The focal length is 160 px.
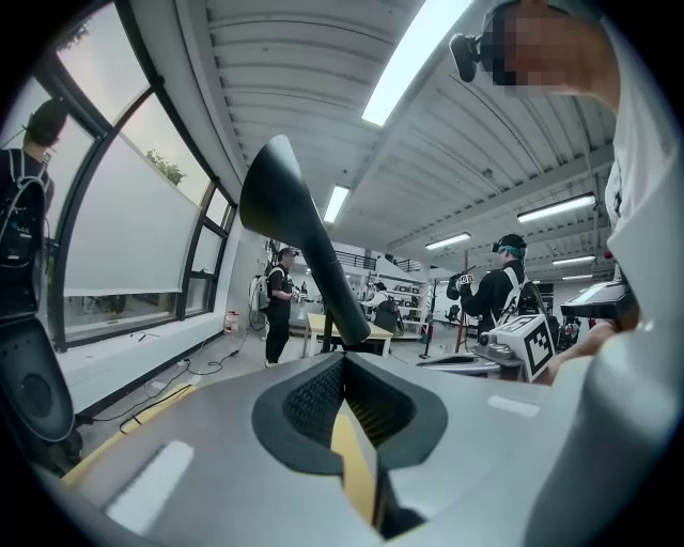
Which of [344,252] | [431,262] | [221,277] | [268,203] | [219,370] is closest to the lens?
[268,203]

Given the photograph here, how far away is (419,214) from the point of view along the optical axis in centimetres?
290.8

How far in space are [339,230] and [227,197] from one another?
2806 millimetres

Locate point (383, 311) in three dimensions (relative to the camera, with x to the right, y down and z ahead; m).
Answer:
(0.597, 0.546, 2.324)

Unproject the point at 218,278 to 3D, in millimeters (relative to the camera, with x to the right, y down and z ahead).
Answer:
(-2308, 65, 2567)

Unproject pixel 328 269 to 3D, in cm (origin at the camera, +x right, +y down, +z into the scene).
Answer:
(-1.8, -0.6, 20.3)

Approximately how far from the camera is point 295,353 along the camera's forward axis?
256.3 centimetres

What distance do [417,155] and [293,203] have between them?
7.277 feet

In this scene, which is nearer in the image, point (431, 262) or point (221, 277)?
point (221, 277)

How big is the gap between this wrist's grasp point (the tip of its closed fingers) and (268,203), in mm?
172

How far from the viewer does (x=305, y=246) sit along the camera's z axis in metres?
0.197

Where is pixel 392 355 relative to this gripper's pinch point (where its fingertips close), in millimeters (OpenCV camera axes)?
(1023, 1618, 2955)

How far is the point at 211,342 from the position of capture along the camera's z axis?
2.072 m

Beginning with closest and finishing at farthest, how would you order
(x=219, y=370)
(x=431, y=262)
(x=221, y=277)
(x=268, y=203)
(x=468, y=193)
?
(x=268, y=203) < (x=219, y=370) < (x=468, y=193) < (x=221, y=277) < (x=431, y=262)

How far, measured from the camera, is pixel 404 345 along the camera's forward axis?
12.393 ft

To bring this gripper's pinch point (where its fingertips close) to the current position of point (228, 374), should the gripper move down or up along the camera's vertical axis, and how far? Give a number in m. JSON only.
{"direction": "down", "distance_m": 1.119}

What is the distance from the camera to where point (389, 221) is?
3444 mm

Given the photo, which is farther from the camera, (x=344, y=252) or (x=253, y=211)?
(x=344, y=252)

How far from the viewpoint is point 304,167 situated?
2.125 m

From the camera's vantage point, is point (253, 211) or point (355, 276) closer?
point (253, 211)

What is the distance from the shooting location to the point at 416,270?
465.8 cm

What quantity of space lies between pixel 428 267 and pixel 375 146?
372.2 cm

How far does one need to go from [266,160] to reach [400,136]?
1768 mm

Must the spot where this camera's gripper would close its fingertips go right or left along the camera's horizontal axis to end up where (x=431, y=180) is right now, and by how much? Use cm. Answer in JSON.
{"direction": "right", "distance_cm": 126.2}

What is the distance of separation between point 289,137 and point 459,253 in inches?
195.56

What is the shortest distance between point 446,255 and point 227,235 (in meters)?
5.554

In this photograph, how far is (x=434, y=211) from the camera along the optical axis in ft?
8.829
